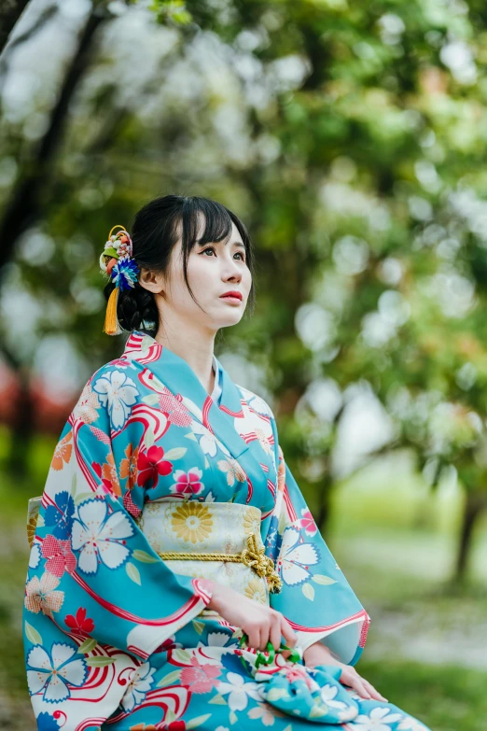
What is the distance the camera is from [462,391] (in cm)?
991

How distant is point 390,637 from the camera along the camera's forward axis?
1479 centimetres

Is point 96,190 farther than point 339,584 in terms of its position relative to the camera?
Yes

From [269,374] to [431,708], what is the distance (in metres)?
2.94

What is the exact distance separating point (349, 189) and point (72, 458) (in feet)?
32.2

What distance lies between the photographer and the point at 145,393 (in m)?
3.38

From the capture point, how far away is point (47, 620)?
10.5 ft

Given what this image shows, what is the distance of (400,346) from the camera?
32.3 ft

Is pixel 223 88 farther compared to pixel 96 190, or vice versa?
pixel 223 88

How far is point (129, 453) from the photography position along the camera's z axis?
3268 mm

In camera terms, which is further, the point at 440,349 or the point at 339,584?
the point at 440,349

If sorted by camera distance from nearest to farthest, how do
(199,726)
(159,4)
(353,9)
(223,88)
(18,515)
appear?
(199,726)
(159,4)
(353,9)
(223,88)
(18,515)

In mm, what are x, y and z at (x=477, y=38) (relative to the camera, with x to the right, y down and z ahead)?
(1343, -1877, 9773)

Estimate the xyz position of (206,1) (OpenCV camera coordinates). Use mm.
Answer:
(-194, -1912, 8937)

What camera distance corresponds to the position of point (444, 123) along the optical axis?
9422 mm

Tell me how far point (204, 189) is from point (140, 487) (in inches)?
390

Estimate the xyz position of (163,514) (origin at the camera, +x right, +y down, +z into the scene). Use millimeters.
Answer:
(-155, 291, 3312)

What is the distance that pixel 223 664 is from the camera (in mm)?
3146

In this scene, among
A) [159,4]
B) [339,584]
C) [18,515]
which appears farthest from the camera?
[18,515]

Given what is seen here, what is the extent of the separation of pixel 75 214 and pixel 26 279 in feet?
11.0

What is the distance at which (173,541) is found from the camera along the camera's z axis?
3.29 metres

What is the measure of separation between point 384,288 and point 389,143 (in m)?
2.00

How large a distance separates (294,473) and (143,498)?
6.96 meters
